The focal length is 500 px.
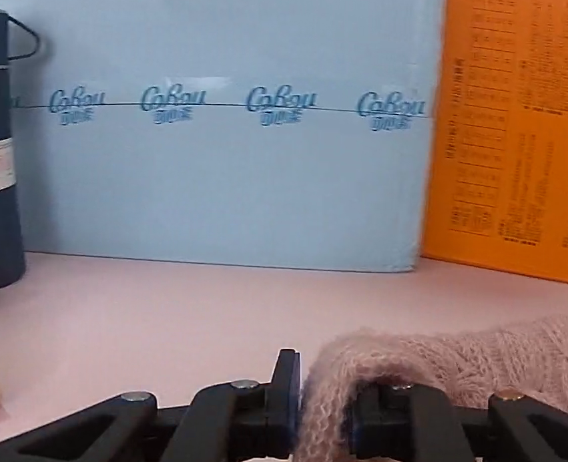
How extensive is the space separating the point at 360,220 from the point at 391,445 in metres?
0.33

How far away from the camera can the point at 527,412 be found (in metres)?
0.08

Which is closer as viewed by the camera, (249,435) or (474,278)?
(249,435)

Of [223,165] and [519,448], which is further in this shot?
[223,165]

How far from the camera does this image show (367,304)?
0.38m

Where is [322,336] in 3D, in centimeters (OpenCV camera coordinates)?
(2.6, 7.0, 33.0)

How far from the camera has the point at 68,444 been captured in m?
0.08

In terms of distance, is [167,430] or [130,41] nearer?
[167,430]

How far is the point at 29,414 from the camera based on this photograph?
23.2 centimetres

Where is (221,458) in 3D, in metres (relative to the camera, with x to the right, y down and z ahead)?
(-0.010, 0.036, 0.074)

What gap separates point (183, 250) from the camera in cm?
43.3

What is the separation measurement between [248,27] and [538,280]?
1.111 ft

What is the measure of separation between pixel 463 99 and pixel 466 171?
0.07 meters

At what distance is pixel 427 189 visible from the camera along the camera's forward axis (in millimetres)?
409

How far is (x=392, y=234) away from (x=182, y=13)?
0.25 meters

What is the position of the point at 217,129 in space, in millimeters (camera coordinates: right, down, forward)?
(-53, -82, 396)

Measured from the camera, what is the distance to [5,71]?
341mm

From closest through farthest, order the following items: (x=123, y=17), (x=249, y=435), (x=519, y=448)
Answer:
1. (x=519, y=448)
2. (x=249, y=435)
3. (x=123, y=17)

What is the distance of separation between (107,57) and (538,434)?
39.9 centimetres

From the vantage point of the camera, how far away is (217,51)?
1.229 feet

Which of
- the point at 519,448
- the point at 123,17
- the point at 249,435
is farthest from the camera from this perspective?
the point at 123,17

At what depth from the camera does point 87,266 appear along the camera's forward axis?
0.42 metres

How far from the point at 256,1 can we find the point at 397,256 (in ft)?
0.79
